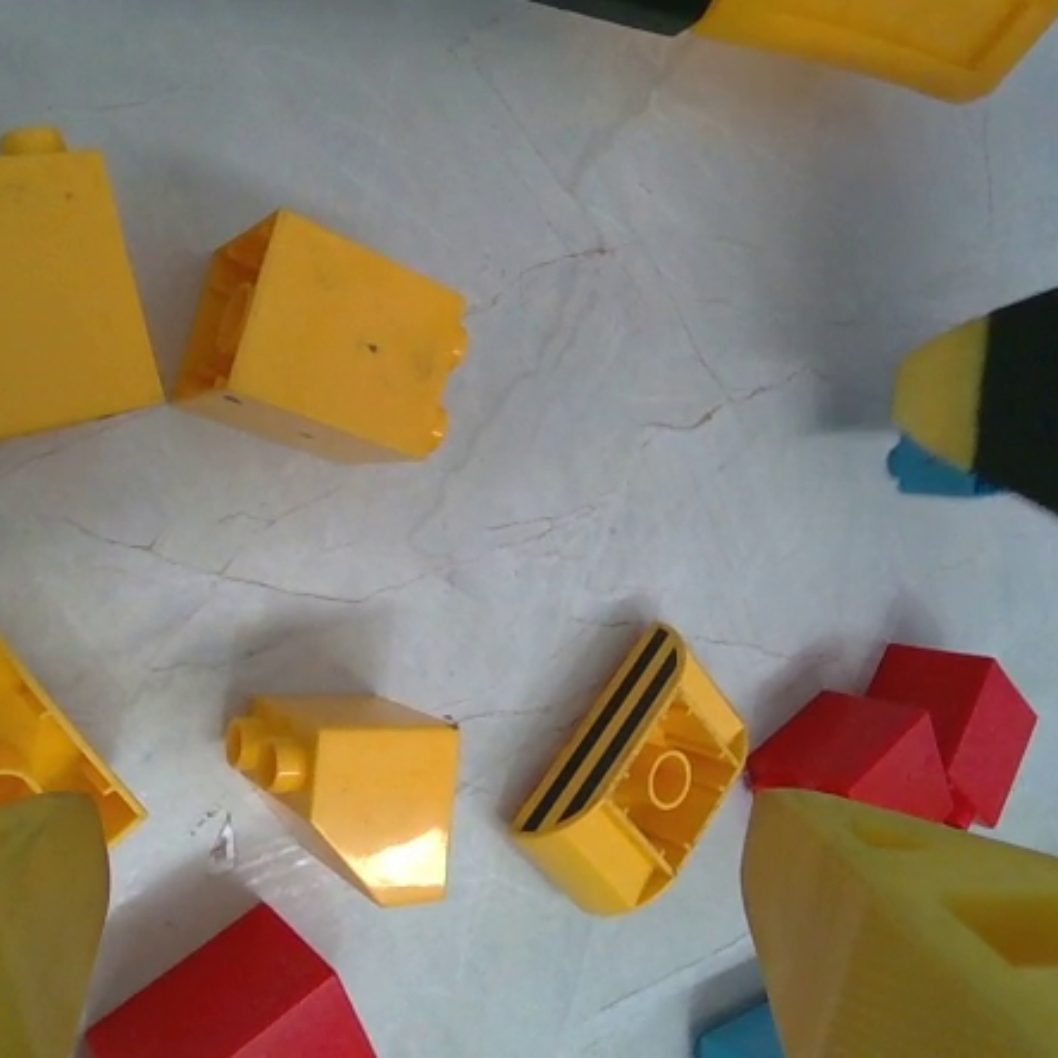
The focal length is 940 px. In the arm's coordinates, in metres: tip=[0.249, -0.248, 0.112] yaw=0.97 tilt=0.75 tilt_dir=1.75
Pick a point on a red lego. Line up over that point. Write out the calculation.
Red lego: pixel (916, 737)
Going straight down, the gripper lands at: (140, 705)
Offset right in the picture ~ 0.193 m
Offset up in the picture ~ -0.025 m
Picture right, in the arm's axes = (cos(yaw), sin(yaw)) = (cos(0.97), sin(0.97)) = (0.565, 0.825)
Picture up, in the arm's axes = (-sin(yaw), cos(yaw)) = (-0.825, 0.565)
Move = offset right * picture right + offset up * picture up = 0.193 * (0.565, 0.825) + (-0.025) * (-0.825, 0.565) = (0.130, 0.145) m
Goal = tip + move = (0.249, -0.248) + (0.130, 0.145) = (0.379, -0.103) m
Length of the move = sqrt(0.130**2 + 0.145**2) = 0.195 m
Lined up before the move (within 0.02 m)? 0.195 >= 0.02, so no
